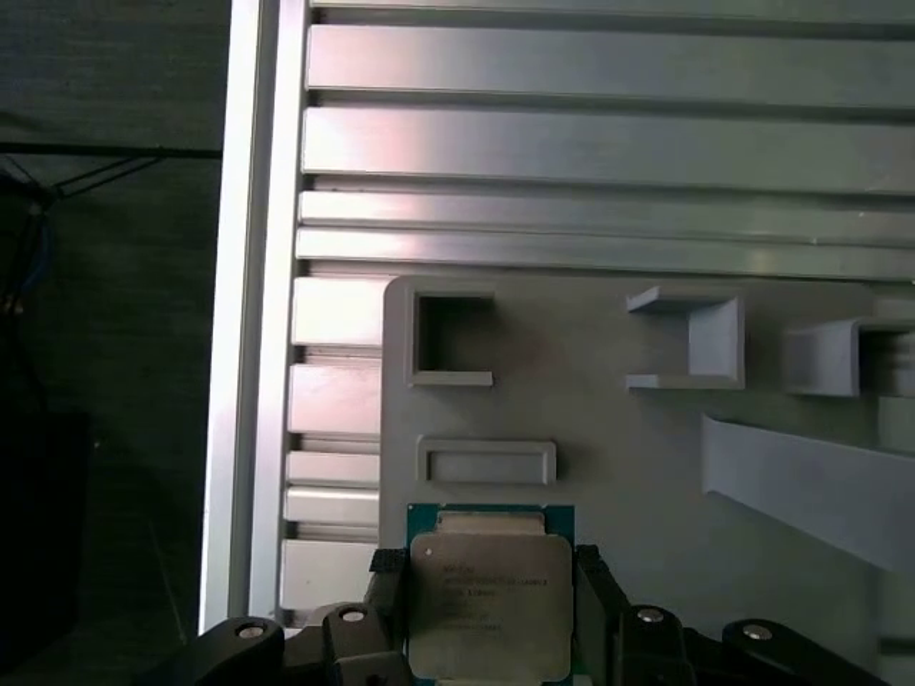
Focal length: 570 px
- Any idea how wide the shallow rectangular pocket at 486,460 is? No need to be exact.
- 2 cm
- please estimate depth for the shallow rectangular pocket at 486,460
[1] 24 cm [2] 12 cm [3] 48 cm
- 1
